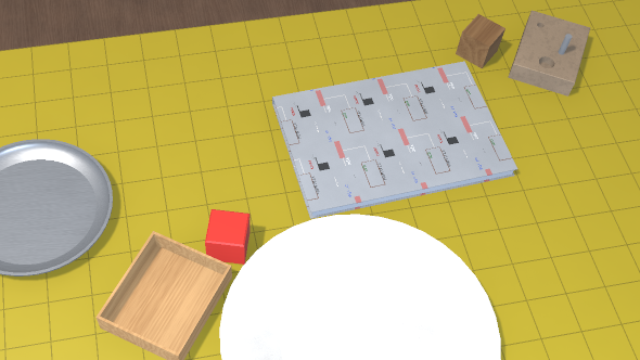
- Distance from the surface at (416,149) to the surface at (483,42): 131 millimetres
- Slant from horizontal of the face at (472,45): 89°
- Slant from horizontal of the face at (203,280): 0°
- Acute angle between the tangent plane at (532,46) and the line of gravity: 90°
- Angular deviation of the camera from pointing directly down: 35°
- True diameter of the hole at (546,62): 15 millimetres
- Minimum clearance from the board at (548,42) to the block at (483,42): 18 millimetres
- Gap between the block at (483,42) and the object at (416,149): 12 millimetres
